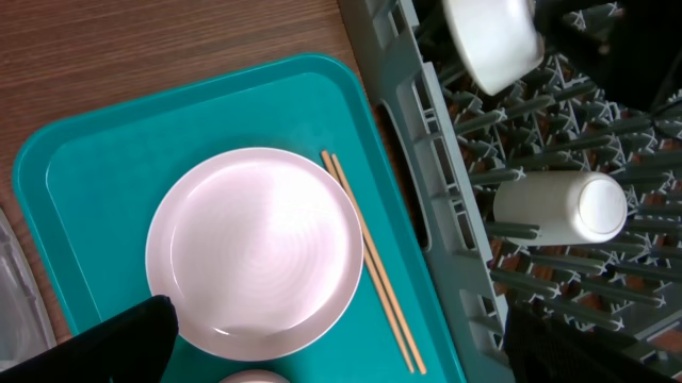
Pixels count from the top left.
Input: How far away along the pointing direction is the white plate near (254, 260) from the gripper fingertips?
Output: Approx. 18.8 centimeters
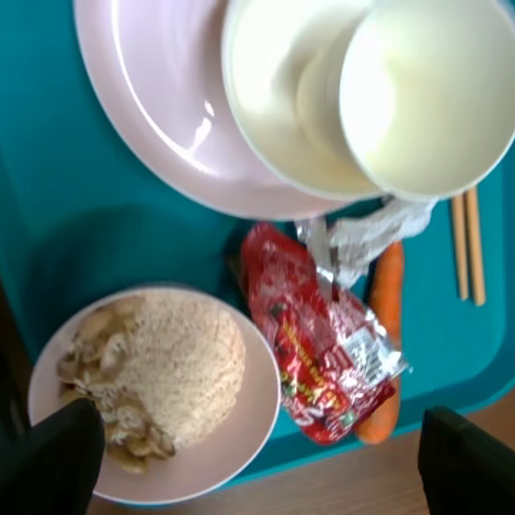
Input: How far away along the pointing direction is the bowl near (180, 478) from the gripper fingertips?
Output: Approx. 10.6 centimeters
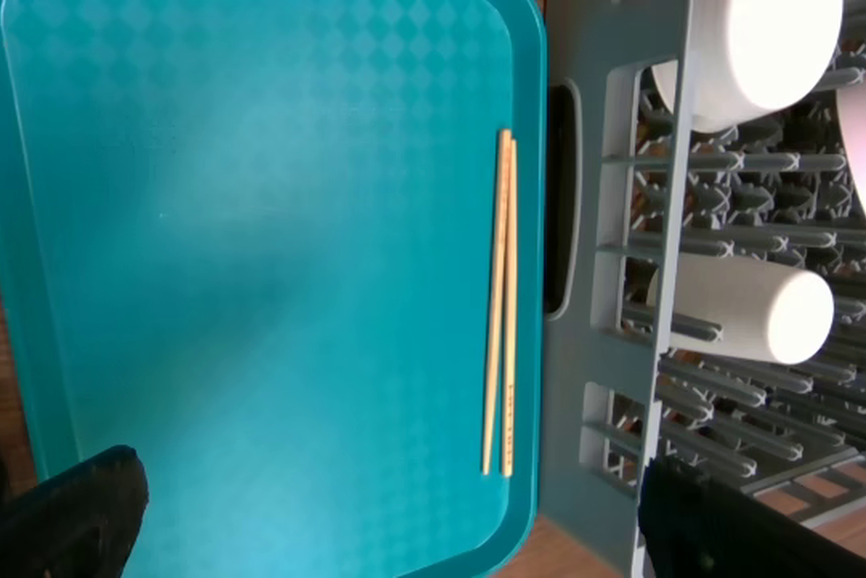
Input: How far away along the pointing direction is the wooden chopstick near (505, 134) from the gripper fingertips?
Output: Approx. 27.5 centimeters
